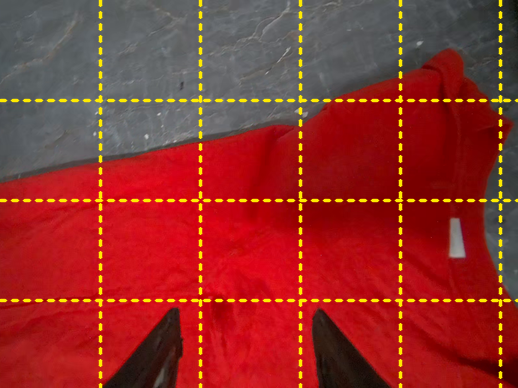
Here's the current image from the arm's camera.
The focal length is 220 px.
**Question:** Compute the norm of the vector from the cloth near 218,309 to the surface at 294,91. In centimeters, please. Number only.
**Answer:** 19.9

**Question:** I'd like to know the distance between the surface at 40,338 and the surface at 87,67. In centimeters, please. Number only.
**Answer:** 30.0

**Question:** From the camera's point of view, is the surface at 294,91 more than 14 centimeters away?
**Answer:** yes

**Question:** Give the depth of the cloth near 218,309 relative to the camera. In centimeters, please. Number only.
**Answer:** 19.1

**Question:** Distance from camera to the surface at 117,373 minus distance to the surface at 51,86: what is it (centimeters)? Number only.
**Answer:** -20.9

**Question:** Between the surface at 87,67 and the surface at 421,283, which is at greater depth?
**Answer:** surface at 87,67

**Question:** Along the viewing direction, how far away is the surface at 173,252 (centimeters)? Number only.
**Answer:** 20.5

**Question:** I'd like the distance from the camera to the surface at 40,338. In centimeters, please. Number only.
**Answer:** 22.3

